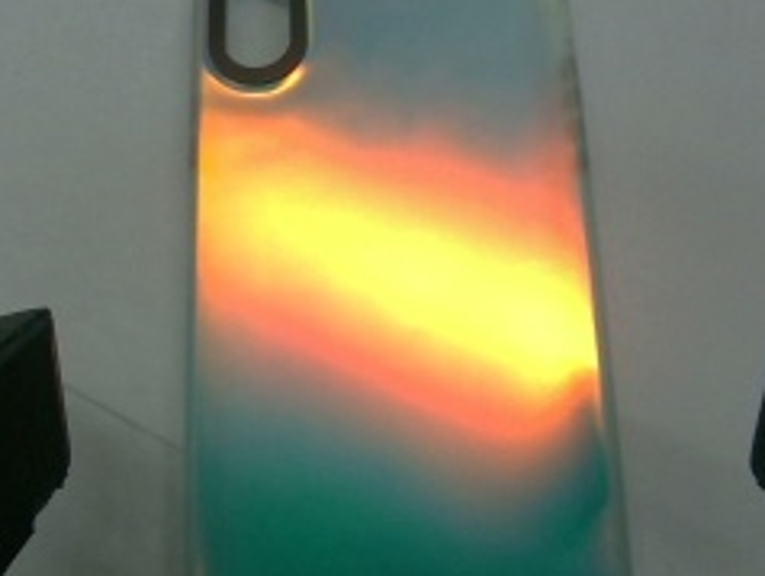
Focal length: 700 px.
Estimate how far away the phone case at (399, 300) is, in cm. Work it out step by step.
True size ≈ 7.7 cm
Edge pixels: (194, 300), (593, 300)
Size in pixels = 593 - 194 = 399 px
Depth = focal length × true size / size in pixels = 700 × 7.7 / 399 = 13.5 cm
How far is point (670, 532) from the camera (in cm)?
12.7
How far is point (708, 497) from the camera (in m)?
0.128
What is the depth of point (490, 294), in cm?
13.4
